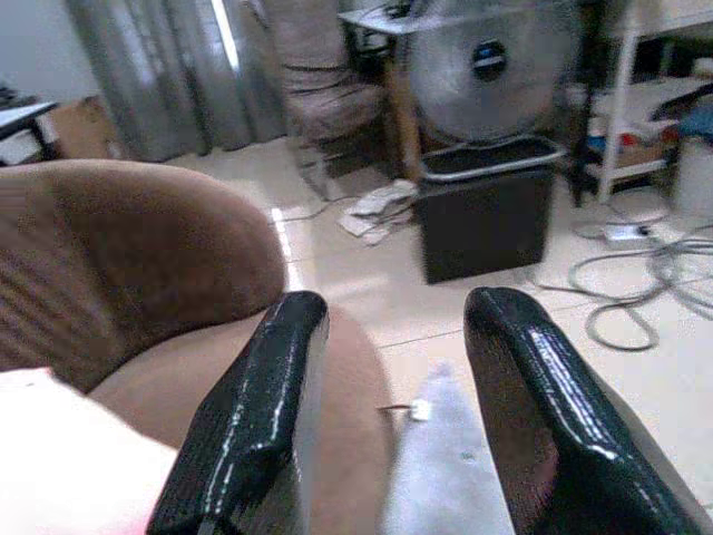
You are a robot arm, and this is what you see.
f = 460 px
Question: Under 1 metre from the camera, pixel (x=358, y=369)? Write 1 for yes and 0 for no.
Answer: 1

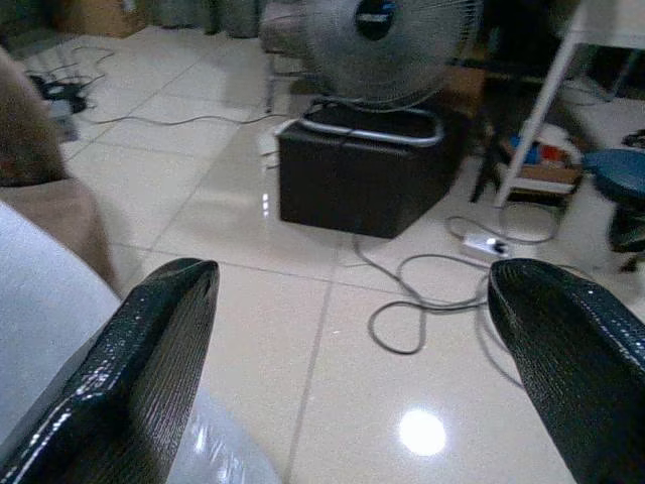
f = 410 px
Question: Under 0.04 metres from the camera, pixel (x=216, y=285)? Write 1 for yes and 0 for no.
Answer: 0

